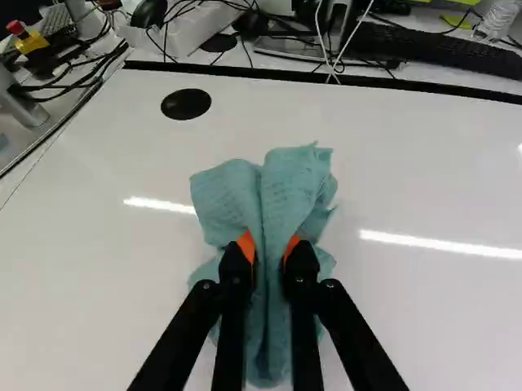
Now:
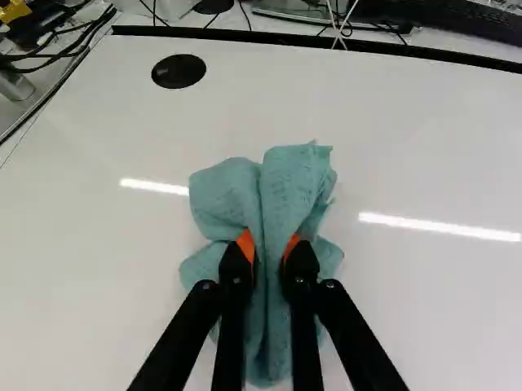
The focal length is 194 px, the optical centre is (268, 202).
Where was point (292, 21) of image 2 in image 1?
[290, 59]
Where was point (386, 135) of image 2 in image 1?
[378, 162]
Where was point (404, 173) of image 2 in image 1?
[396, 198]
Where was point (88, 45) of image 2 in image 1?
[101, 76]
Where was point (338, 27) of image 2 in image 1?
[332, 64]
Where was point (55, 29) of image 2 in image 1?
[71, 61]
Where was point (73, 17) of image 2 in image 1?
[88, 50]
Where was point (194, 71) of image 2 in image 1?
[200, 103]
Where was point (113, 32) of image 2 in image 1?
[125, 66]
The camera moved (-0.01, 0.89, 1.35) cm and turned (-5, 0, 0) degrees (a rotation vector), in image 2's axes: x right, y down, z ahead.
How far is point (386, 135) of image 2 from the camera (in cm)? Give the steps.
Same point in image 1: (378, 162)
Lens distortion: small
Corrected for the turn = (378, 162) rotated by (5, 0, 0) degrees = (380, 144)
Disparity in y = 144 - 135 = 9 px, too small to triangulate
Depth by eye: about 26.5 cm
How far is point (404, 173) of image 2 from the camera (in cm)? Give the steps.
Same point in image 1: (396, 198)
Lens distortion: small
Corrected for the turn = (396, 198) rotated by (5, 0, 0) degrees = (397, 181)
Disparity in y = 181 - 173 = 8 px, too small to triangulate
Depth by eye: about 24.1 cm
